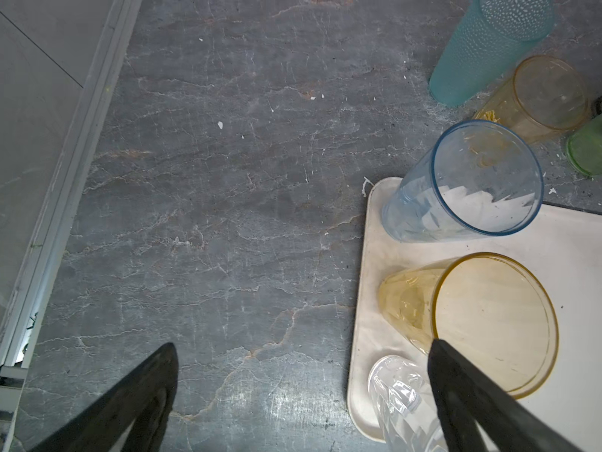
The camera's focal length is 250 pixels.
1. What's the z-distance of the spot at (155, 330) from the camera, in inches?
11.3 inches.
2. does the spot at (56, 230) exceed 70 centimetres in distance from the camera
Nope.
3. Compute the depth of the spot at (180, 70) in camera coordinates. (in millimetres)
343 millimetres.
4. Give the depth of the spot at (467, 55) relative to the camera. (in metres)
0.272 metres.
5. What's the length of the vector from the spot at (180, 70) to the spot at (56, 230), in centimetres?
26.0 centimetres.
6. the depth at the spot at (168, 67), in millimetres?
343 millimetres.
